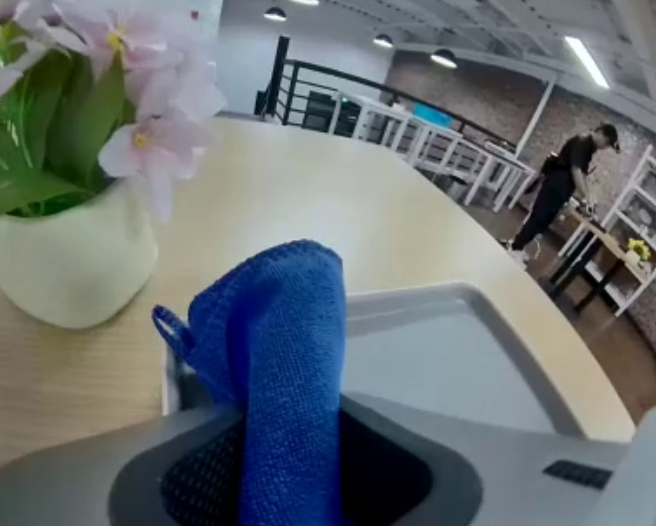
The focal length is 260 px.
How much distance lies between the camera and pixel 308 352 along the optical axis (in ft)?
0.287

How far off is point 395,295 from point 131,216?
184 mm

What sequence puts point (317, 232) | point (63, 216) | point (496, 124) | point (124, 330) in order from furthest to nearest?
point (496, 124) > point (317, 232) > point (124, 330) > point (63, 216)

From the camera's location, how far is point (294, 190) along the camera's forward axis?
0.334 m

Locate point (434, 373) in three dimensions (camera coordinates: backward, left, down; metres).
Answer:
(-0.170, -0.074, 0.075)

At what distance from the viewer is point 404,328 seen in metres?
0.193

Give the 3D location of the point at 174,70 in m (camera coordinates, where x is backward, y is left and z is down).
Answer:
(-0.084, 0.061, -0.082)

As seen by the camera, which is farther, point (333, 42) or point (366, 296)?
point (333, 42)

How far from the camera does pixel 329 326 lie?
97mm

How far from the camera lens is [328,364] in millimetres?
87

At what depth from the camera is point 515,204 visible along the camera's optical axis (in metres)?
4.153

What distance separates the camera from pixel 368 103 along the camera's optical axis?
8.107 ft

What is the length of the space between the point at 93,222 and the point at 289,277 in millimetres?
104

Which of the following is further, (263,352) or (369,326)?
(369,326)

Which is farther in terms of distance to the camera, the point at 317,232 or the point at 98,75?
the point at 317,232

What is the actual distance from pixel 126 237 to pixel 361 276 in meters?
0.189

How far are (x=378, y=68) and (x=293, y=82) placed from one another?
379.4 cm

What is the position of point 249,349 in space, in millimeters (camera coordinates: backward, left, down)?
(-92, 29, 33)

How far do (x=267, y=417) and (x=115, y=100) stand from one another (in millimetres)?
123

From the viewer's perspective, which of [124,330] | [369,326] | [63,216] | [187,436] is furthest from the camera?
[369,326]

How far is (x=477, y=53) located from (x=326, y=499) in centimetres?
671.1

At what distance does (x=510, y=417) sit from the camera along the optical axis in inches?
6.29

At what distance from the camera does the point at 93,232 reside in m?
0.101
